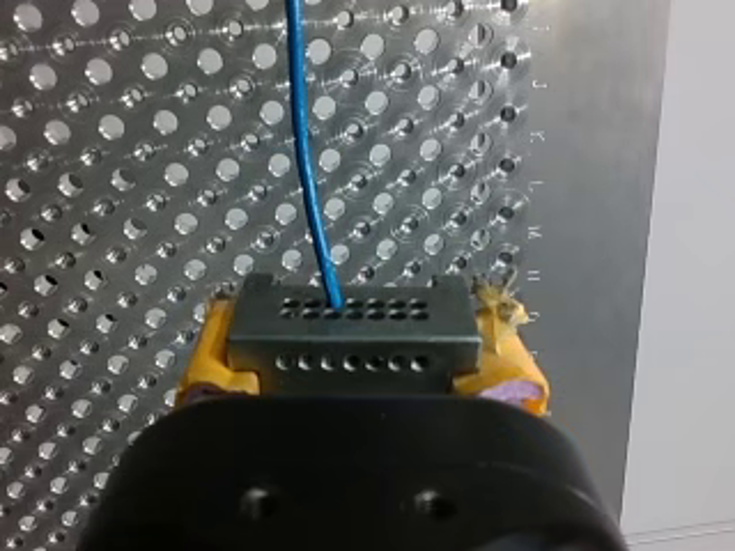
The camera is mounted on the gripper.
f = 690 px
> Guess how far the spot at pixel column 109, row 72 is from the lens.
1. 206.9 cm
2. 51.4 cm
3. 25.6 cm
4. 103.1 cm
3
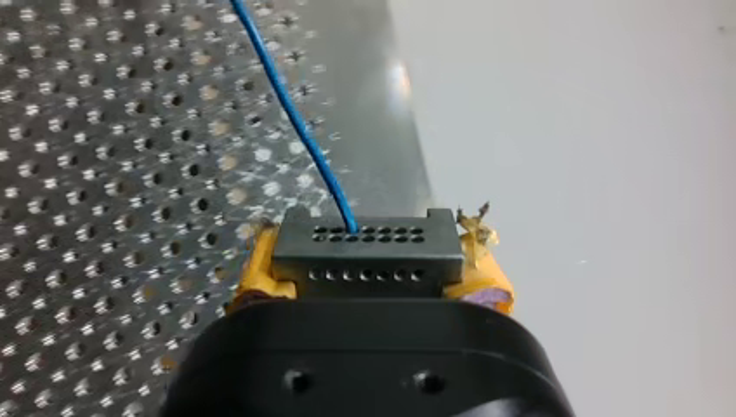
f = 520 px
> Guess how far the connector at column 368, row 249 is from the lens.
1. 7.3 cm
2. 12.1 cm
2
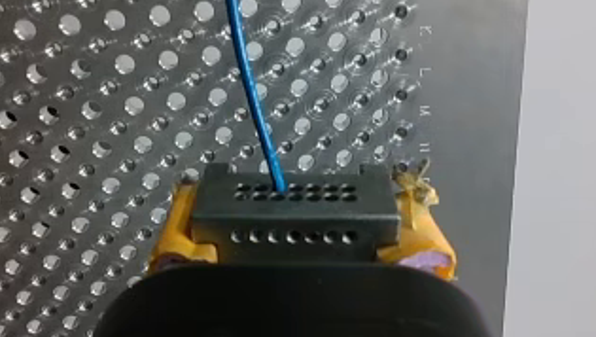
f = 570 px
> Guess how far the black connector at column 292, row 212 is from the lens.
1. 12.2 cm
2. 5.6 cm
1
